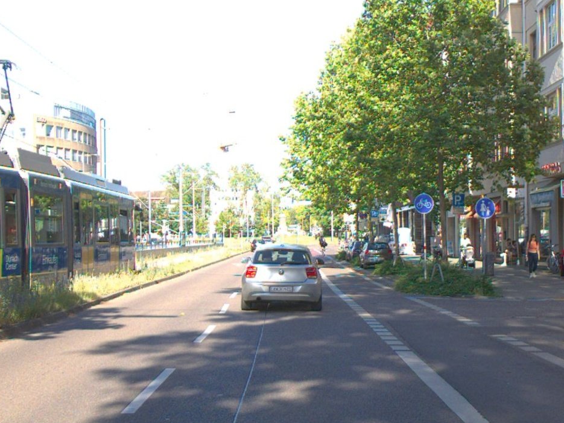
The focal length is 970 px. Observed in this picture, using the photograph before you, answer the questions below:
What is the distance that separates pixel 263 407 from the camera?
8876 mm

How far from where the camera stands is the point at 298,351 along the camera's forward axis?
13.4 metres

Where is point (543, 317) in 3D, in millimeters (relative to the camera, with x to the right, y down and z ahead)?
(5418, 2081, 19933)

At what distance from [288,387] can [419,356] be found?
3361mm

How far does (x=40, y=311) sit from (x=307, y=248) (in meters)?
6.12

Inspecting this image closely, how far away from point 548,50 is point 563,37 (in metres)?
2.70

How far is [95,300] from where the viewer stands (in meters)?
22.8

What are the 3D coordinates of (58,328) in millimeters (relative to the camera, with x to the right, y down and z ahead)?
(-3866, 1936, 16993)

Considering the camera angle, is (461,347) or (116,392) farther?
(461,347)

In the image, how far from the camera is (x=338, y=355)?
1295cm

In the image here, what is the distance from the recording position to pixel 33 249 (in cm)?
2345

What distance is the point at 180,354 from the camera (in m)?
13.0

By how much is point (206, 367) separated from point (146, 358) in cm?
116

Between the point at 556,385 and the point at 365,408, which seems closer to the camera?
the point at 365,408

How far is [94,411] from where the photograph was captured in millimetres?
8675

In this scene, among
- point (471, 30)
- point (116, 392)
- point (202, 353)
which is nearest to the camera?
point (116, 392)

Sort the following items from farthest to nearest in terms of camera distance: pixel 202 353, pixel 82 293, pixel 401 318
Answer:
pixel 82 293, pixel 401 318, pixel 202 353

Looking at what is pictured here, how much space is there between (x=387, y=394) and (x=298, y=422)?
1.84m

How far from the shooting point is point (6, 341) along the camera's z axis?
14.6 metres

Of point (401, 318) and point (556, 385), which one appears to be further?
point (401, 318)

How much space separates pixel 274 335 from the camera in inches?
624

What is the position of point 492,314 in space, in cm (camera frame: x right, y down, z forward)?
(457, 212, 2095)

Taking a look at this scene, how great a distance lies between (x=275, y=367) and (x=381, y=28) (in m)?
20.7
